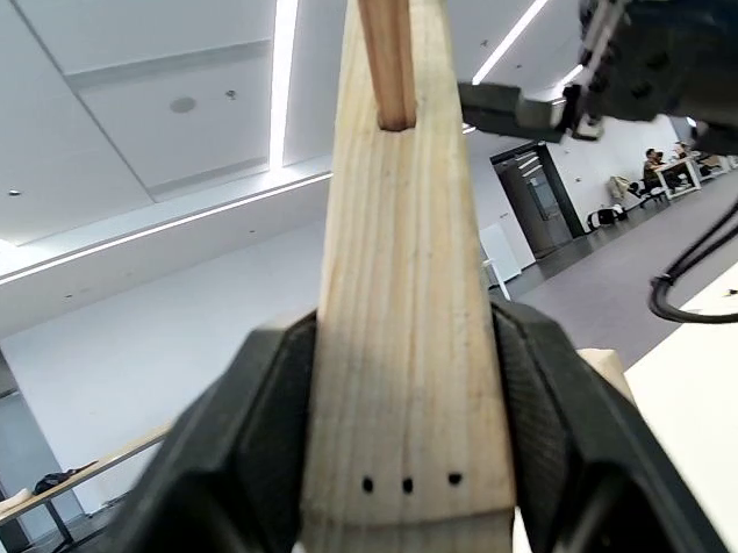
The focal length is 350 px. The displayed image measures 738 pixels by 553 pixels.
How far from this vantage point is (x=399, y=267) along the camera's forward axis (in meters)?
0.085

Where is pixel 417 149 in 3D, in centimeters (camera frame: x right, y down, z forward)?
(1.4, -3.7, 10.3)

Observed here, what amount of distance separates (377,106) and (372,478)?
0.097m

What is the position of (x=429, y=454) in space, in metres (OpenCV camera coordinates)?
(0.011, 0.033, 0.064)

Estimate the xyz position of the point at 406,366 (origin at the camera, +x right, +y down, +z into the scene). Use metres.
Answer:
(0.008, 0.019, 0.072)

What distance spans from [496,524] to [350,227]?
72 millimetres

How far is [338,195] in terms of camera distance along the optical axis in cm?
10.0

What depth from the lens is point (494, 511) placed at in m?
0.059

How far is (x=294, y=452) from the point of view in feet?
0.215

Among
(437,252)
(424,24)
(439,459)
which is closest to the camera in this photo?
(439,459)

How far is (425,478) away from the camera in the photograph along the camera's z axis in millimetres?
62

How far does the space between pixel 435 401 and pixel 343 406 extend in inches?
0.73

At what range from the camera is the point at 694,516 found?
0.040 meters

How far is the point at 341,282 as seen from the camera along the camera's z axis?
0.086 metres

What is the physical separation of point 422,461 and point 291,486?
0.025 m

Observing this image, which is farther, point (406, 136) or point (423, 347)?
point (406, 136)

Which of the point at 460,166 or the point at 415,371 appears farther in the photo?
the point at 460,166

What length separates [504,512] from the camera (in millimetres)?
59

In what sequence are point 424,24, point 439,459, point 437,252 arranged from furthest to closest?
1. point 424,24
2. point 437,252
3. point 439,459

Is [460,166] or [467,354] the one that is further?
[460,166]

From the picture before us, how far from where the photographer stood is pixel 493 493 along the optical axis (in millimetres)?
60

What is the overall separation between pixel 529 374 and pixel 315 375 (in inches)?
1.68
